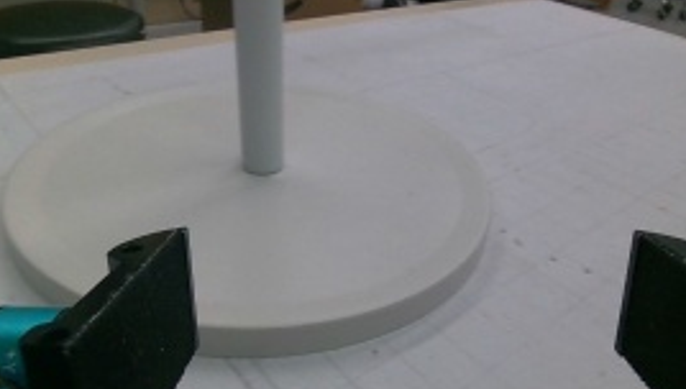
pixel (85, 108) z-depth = 0.327 m
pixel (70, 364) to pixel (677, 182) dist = 0.326 m
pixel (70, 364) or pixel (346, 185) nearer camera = Pixel (70, 364)
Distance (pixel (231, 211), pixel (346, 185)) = 0.054 m
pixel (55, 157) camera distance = 0.254 m
